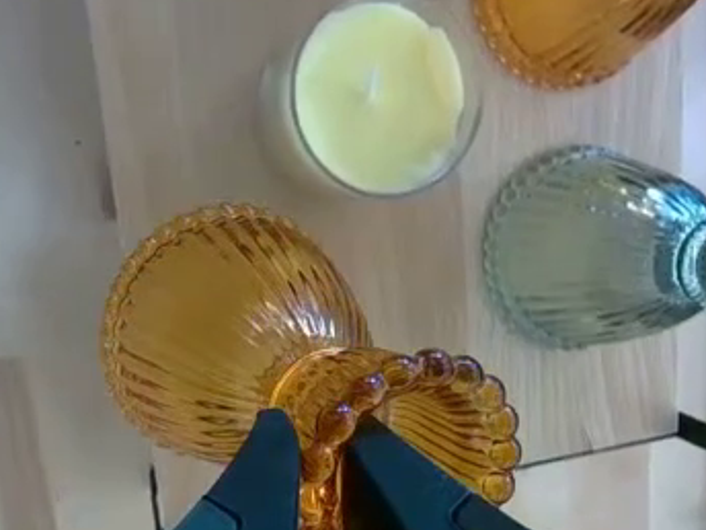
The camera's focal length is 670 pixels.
(1) How wide should I open the fingers to get around the yellow candle located at (376, 72) in cm? A rough figure will do. Just the number.
Solution: 5
(2) distance camera the yellow candle located at (376, 72)
[cm] A rough figure will do. Just the number.
Solution: 18
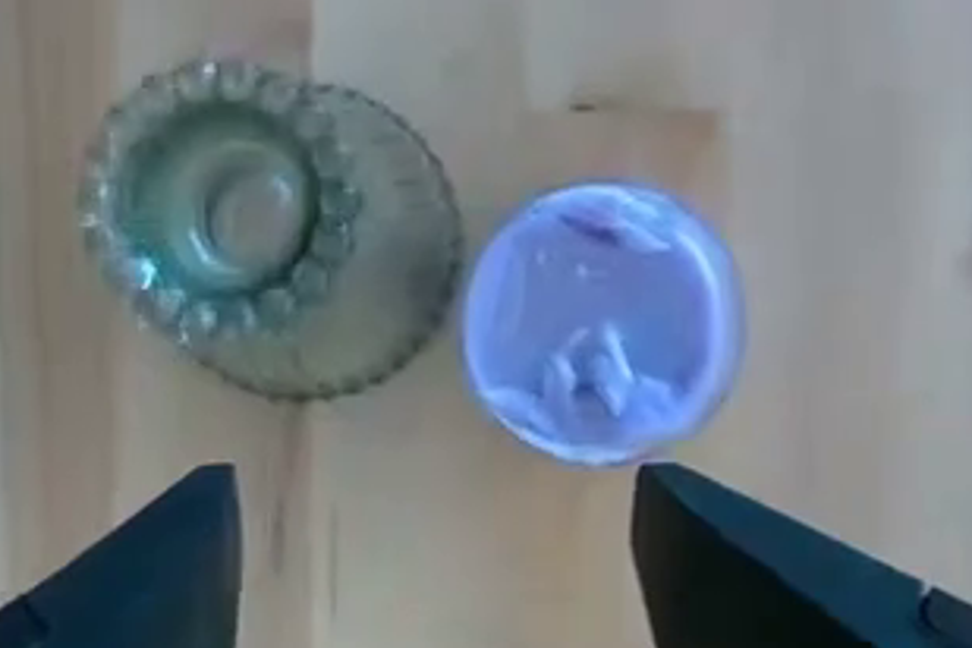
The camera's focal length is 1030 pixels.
(3) How wide should I open the fingers to get around the small purple holder located at (596, 322) in cm? A rough figure will do. Just the number.
Solution: 5
(4) distance camera the small purple holder located at (596, 322)
[cm] A rough figure will do. Just the number.
Solution: 19
